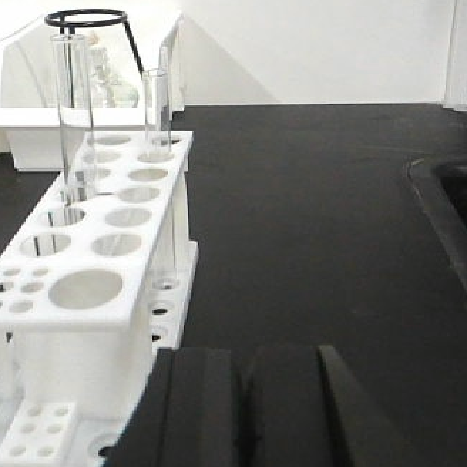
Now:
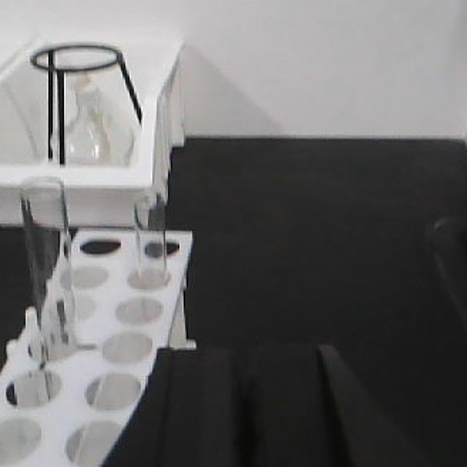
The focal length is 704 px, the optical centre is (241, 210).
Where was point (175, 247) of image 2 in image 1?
[178, 140]
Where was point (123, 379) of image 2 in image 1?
[136, 211]
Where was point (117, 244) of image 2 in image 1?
[128, 139]
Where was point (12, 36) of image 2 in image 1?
[25, 12]
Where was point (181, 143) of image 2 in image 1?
[180, 108]
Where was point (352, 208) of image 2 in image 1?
[338, 152]
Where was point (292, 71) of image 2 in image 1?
[282, 41]
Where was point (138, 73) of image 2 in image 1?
[141, 44]
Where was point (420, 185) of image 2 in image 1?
[400, 135]
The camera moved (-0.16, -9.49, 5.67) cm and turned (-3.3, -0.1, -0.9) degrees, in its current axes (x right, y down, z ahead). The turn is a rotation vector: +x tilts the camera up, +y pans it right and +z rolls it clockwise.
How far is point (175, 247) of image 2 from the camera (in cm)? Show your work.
In image 1: (178, 140)
Lens distortion: small
Without the rotation = (178, 140) rotated by (3.3, 0.1, 0.9) degrees = (180, 98)
Disparity in y = 98 - 247 = -149 px
Pixels from centre = 98 - 210 = -112 px
Depth = (focal length * move down - pixels from centre * move ahead) / disparity = (704 * (-9.49) - (-112) * 5.67) / (-149) = (-6680.96 - (-635.04)) / (-149) = -6045.92 / (-149) = 40.6 cm
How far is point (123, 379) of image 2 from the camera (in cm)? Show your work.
In image 1: (136, 211)
Lens distortion: small
Without the rotation = (136, 211) rotated by (3.3, 0.1, 0.9) degrees = (137, 169)
Disparity in y = 169 - 379 = -210 px
Pixels from centre = 169 - 210 = -41 px
Depth = (focal length * move down - pixels from centre * move ahead) / disparity = (704 * (-9.49) - (-41) * 5.67) / (-210) = (-6680.96 - (-232.47)) / (-210) = -6448.49 / (-210) = 30.7 cm
